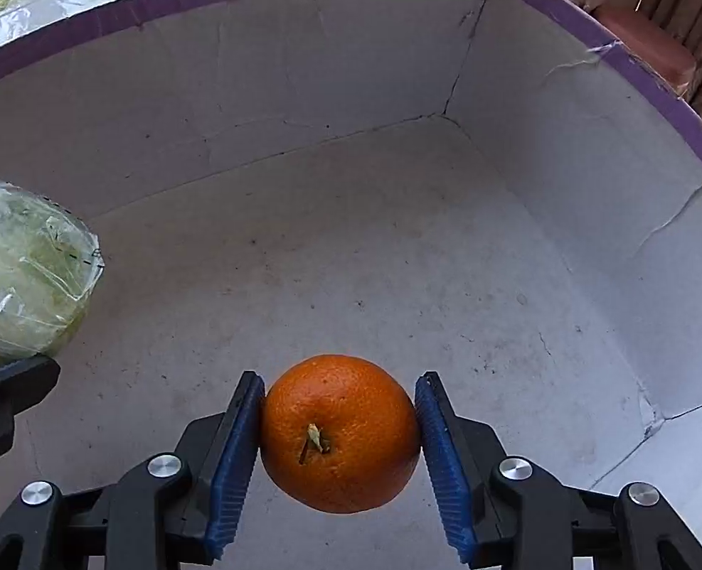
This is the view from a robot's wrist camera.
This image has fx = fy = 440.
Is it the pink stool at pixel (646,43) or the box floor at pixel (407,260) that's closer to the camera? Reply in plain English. The box floor is the nearer one.
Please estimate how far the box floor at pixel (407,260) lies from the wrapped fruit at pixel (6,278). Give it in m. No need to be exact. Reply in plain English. Looks like 0.18 m.
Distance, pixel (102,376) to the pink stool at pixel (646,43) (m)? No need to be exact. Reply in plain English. approx 1.11 m
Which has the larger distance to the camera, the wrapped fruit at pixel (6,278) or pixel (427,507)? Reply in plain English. Pixel (427,507) is further.
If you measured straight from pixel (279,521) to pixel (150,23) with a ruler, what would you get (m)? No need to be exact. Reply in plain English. About 0.21 m, straight-line.
